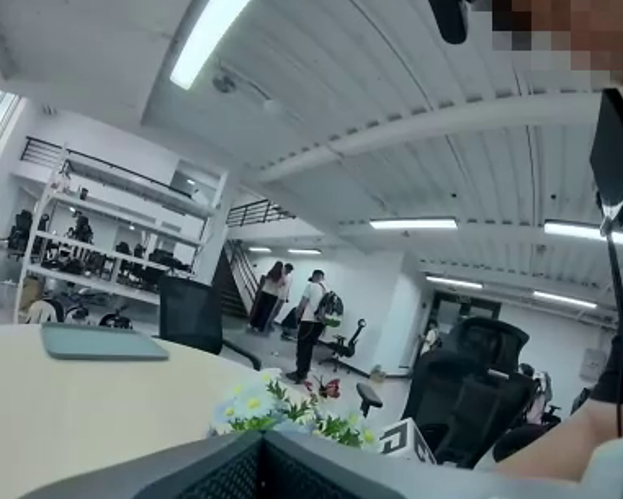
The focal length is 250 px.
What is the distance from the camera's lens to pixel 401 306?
16.123 feet

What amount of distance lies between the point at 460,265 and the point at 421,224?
2.632 m

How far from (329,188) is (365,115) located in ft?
5.429

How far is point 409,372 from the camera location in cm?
528.7

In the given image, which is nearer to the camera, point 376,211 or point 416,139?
point 416,139

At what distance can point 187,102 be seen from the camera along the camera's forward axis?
8.238 feet

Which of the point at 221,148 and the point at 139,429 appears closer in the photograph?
the point at 139,429

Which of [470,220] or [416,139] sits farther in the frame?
[470,220]

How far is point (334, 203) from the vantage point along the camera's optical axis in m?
4.360

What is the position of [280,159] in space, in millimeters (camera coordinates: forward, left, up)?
(3432, 395, 1251)

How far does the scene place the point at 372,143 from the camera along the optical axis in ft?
7.979

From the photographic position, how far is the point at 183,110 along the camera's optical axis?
2655 mm

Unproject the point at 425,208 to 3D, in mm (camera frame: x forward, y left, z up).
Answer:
(3585, -1633, 617)

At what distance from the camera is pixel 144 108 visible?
232.3 cm

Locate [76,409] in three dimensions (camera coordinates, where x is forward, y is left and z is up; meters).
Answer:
(0.215, 0.353, -0.229)

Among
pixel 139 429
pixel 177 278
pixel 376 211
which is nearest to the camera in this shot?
pixel 139 429

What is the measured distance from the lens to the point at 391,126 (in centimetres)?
226.9

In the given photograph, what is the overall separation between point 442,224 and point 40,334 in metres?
3.464

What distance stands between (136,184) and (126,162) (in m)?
5.961

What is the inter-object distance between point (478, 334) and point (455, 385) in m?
0.184

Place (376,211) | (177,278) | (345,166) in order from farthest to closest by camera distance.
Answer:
(376,211) → (345,166) → (177,278)

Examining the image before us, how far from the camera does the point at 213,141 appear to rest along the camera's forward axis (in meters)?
3.286

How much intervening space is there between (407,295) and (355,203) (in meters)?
2.255
